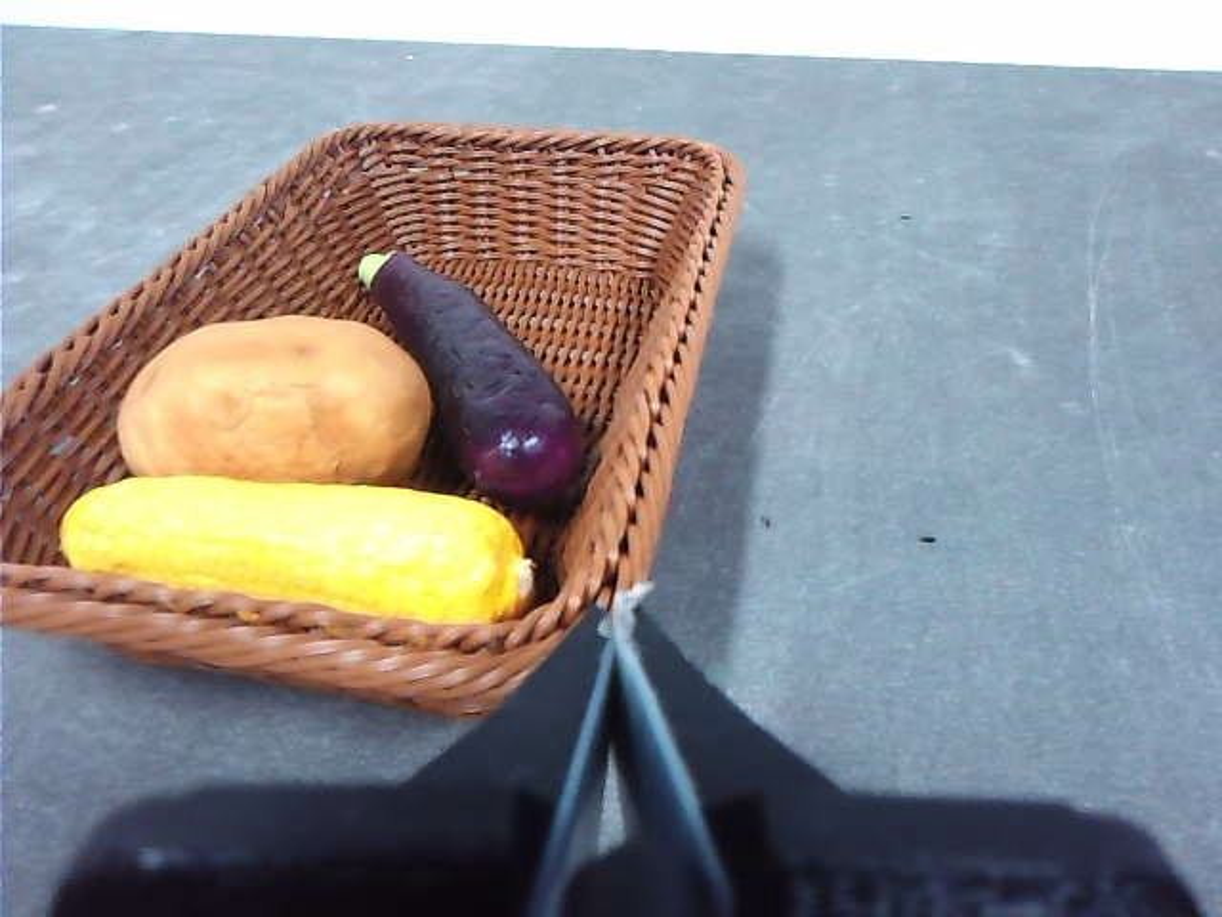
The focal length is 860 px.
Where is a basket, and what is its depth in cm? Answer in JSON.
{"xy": [592, 237], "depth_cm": 39.9}
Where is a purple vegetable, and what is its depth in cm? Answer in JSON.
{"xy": [506, 415], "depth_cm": 25.3}
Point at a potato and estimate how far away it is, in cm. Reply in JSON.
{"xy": [291, 396], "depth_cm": 24.1}
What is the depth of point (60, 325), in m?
0.392
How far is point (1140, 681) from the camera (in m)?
0.244
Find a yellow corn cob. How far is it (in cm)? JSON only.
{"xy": [405, 553], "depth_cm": 21.3}
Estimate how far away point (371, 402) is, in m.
0.247
